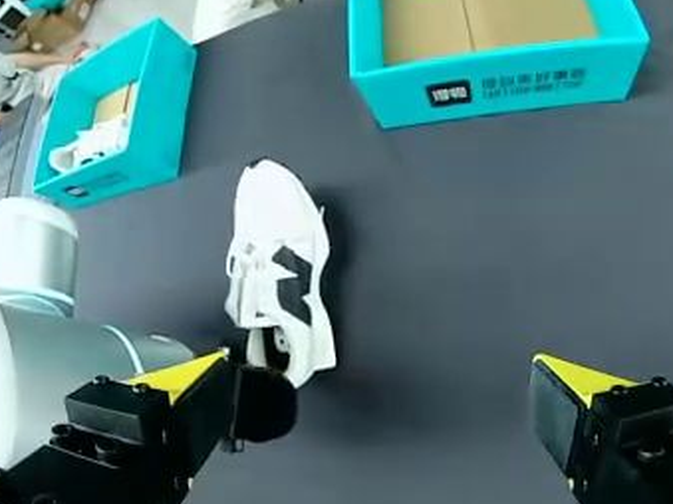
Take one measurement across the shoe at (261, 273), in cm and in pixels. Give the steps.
Physical size ≈ 11.9 cm
Opposite edges: (226, 276), (322, 270)
Size in the image = sqrt((322 - 226)^2 + (276 - 270)^2) = 96 px
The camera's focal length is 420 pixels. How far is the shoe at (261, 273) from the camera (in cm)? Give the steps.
Depth = focal length * physical size / size in the image = 420 * 11.9 / 96 = 52.1 cm
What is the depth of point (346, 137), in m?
0.625
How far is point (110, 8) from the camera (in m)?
2.538
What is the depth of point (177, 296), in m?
0.640
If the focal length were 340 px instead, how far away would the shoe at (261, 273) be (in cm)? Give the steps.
Depth = focal length * physical size / size in the image = 340 * 11.9 / 96 = 42.1 cm
